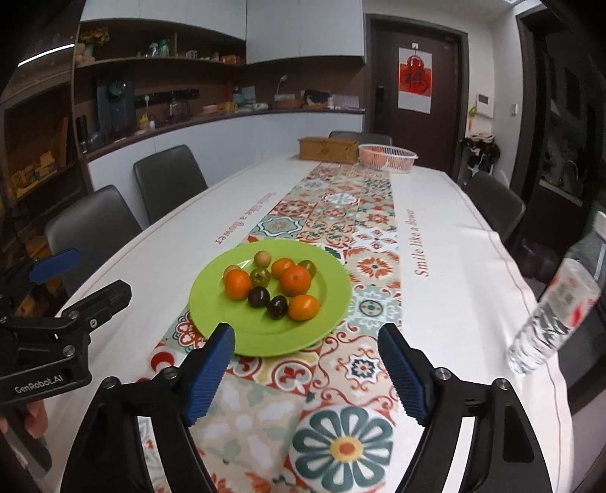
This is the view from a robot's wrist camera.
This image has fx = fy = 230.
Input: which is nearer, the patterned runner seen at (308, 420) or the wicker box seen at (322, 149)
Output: It looks like the patterned runner is nearer.
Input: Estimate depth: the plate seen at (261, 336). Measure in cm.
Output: Roughly 25.0 centimetres from the viewpoint.
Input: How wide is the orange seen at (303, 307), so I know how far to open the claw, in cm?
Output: Just about 3.8 centimetres.
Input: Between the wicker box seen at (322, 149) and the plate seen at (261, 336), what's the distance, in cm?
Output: Around 89.3 centimetres, point to point.
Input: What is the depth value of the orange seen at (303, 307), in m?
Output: Around 0.265 metres.
